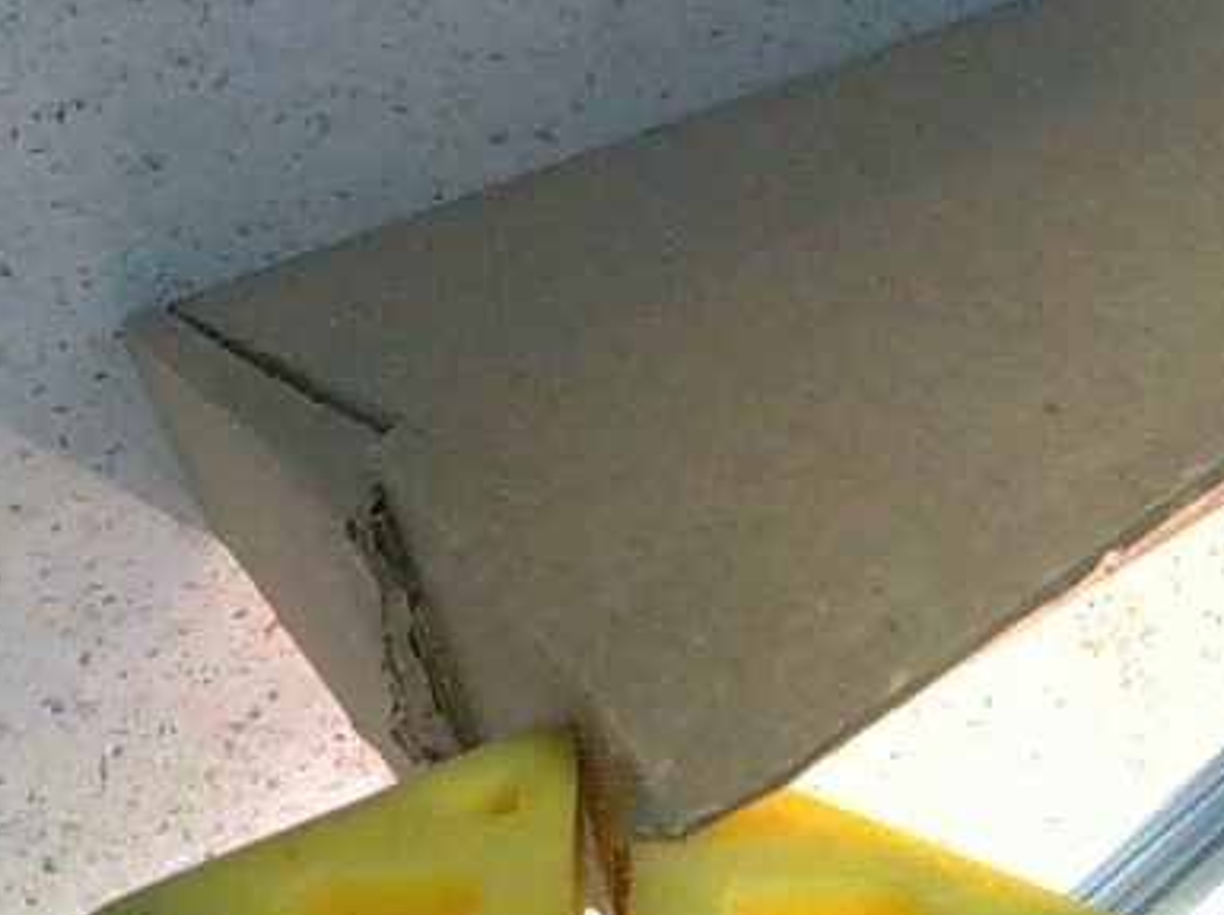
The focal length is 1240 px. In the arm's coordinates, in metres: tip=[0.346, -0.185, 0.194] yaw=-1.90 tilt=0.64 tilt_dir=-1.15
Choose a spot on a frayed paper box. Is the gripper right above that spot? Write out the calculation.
Frayed paper box: at (904, 382)
Going straight down, the gripper lands at: (439, 677)
Error right in the image ~ 0.036 m
Error up in the image ~ 0.030 m
Image right, in the arm's axes = (cos(yaw), sin(yaw)) = (cos(-1.90), sin(-1.90)) = (-0.323, -0.946)
Image up, in the arm's axes = (-sin(yaw), cos(yaw)) = (0.946, -0.323)
Move = error right * image right + error up * image up = 0.036 * (-0.323, -0.946) + 0.030 * (0.946, -0.323) = (0.017, -0.044) m
New position = tip + move = (0.346, -0.185) + (0.017, -0.044) = (0.363, -0.229) m
Distance to move = sqrt(0.017**2 + (-0.044)**2) = 0.047 m
Lined up (within 0.02 m)? 0.047 >= 0.02, so no
